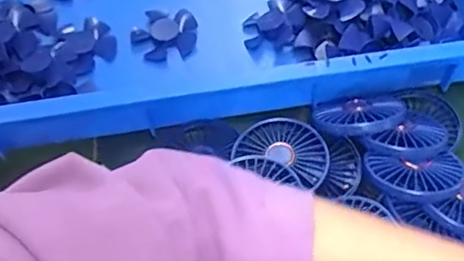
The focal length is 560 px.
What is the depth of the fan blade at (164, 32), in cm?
61.5
